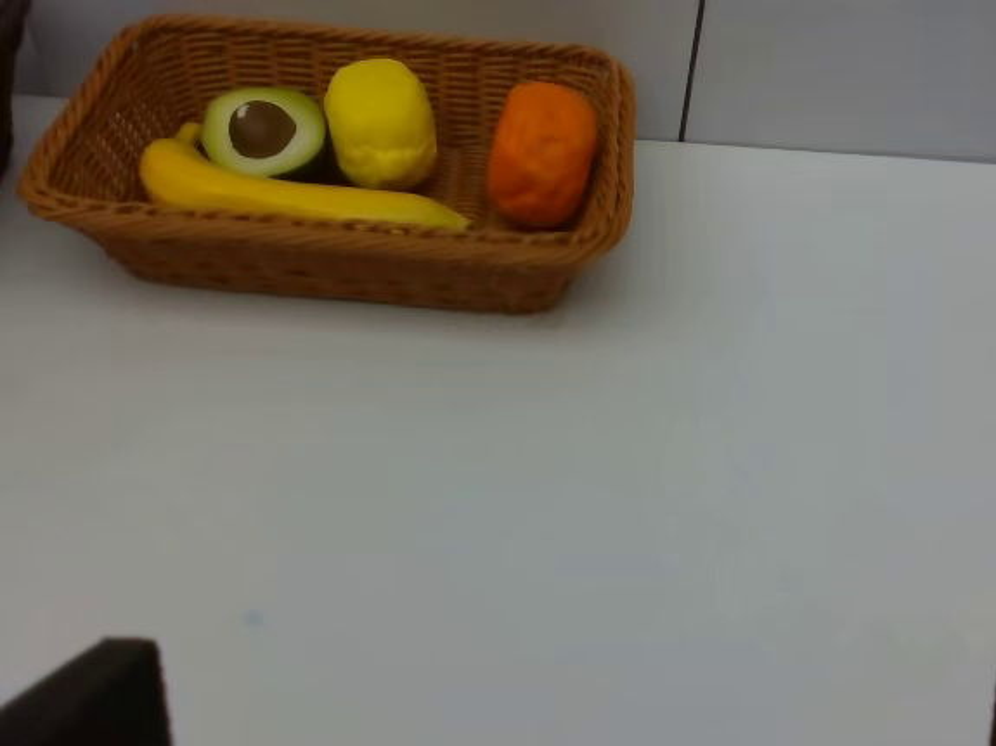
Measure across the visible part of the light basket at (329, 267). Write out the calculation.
Actual size ≈ 29.5 cm
Edges: (40, 140), (633, 187)
Size in pixels = sqrt((633 - 40)^2 + (187 - 140)^2) = 595 px
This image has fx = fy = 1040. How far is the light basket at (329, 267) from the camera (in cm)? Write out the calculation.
Distance from the camera = focal length * actual size / size in pixels = 1040 * 29.5 / 595 = 51.6 cm
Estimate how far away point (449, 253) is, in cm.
49.2
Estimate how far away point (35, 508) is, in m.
0.459
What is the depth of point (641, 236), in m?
0.614
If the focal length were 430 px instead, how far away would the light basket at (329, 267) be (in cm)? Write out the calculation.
Distance from the camera = focal length * actual size / size in pixels = 430 * 29.5 / 595 = 21.3 cm
